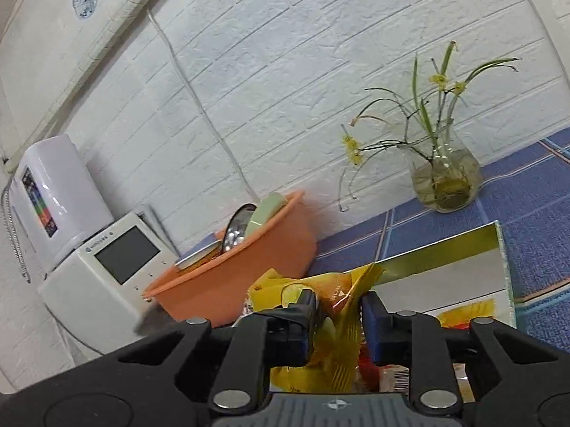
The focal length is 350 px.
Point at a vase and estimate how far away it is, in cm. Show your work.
Pixel: (445, 173)
Endpoints: (426, 134), (461, 207)
Span in pixels = √((461 - 426)² + (207 - 134)²) = 81 px
Physical span ≈ 12.0 cm
Distance = focal length × physical span / span in pixels = 350 × 12.0 / 81 = 51.9 cm
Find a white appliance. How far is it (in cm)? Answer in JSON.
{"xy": [96, 288], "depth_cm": 64.1}
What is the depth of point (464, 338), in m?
0.085
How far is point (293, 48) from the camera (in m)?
0.608
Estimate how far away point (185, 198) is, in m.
0.787
